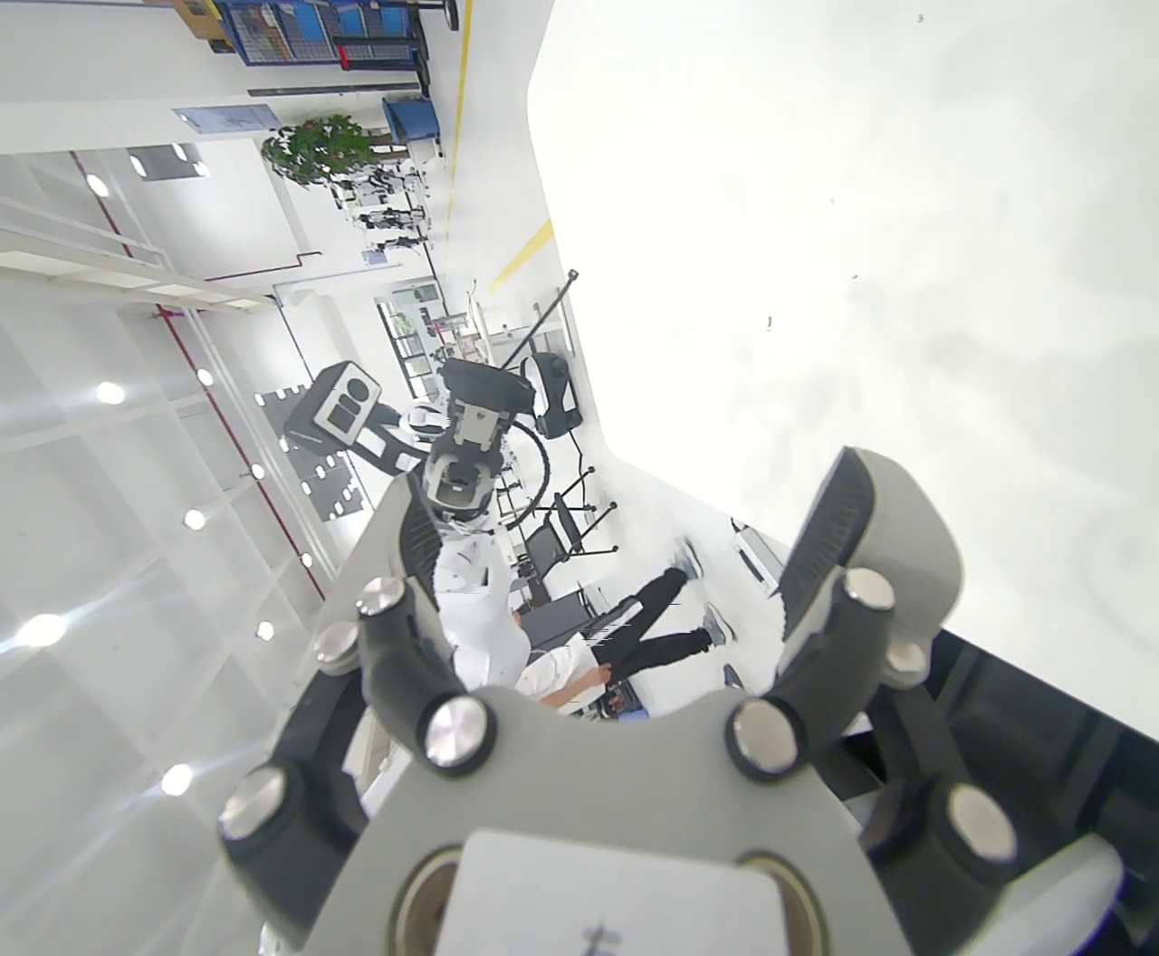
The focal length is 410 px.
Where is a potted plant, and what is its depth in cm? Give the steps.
Pixel: (315, 150)
Edges: (271, 163), (376, 134)
Size in pixels = sqrt((376 - 271)**2 + (163 - 134)**2) = 109 px
Physical size ~ 108.7 cm
Distance from the camera = focal length * physical size / size in pixels = 410 * 108.7 / 109 = 408.9 cm
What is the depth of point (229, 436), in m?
5.815
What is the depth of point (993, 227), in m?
0.183
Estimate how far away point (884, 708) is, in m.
0.071
